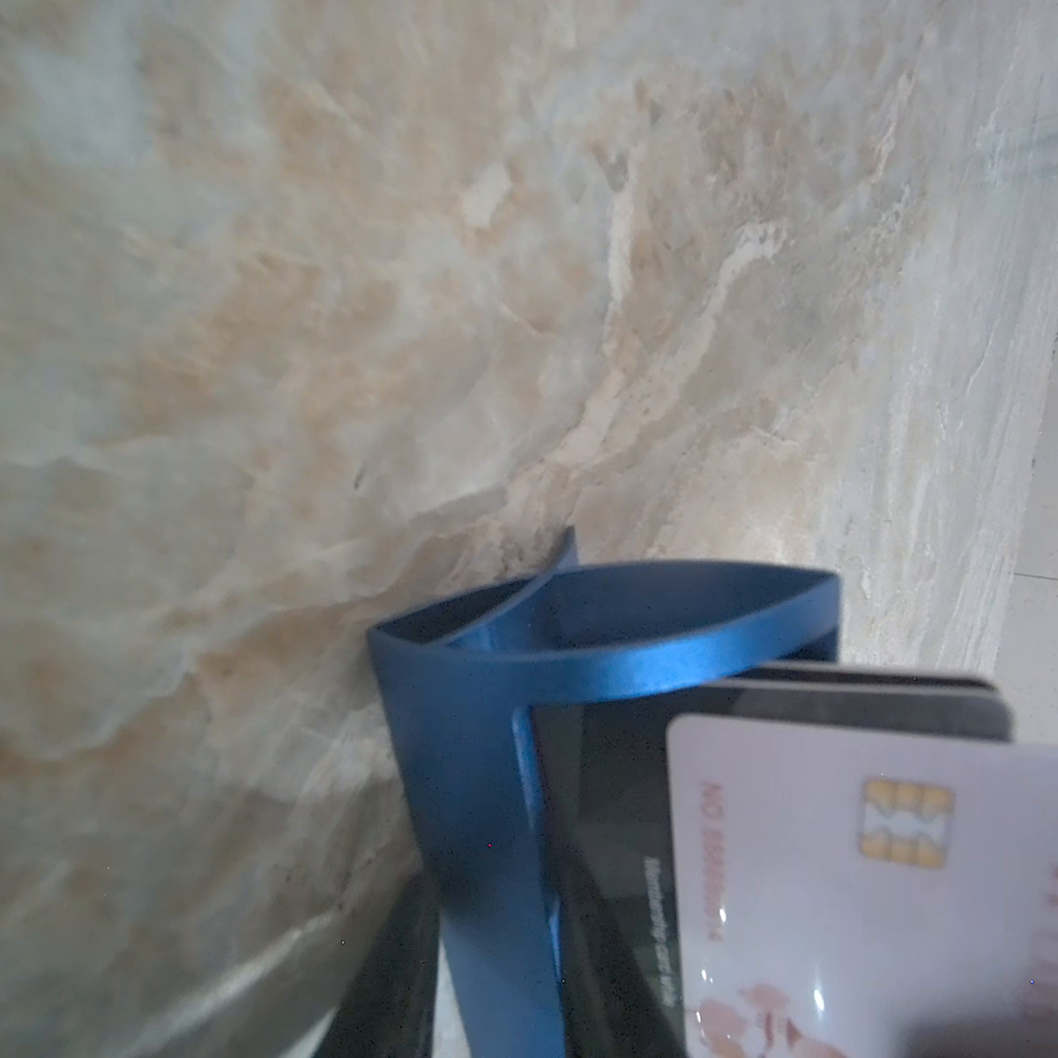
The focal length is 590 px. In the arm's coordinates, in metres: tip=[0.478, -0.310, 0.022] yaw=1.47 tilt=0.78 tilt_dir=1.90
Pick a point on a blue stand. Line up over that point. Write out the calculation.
Blue stand: pixel (462, 721)
Going straight down, the gripper lands at: (491, 901)
Error right in the image ≈ -0.011 m
Error up in the image ≈ 0.034 m
Image right, in the arm's axes = (cos(yaw), sin(yaw)) = (cos(1.47), sin(1.47)) = (0.101, 0.995)
Image up, in the arm's axes = (-sin(yaw), cos(yaw)) = (-0.995, 0.101)
Move = error right × image right + error up × image up = -0.011 × (0.101, 0.995) + 0.034 × (-0.995, 0.101) = (-0.035, -0.008) m
New position = tip + move = (0.478, -0.310) + (-0.035, -0.008) = (0.443, -0.318) m
Distance to move = √((-0.035)² + (-0.008)²) = 0.036 m
Lined up before moving (within 0.02 m)? 0.036 ≥ 0.02, so no
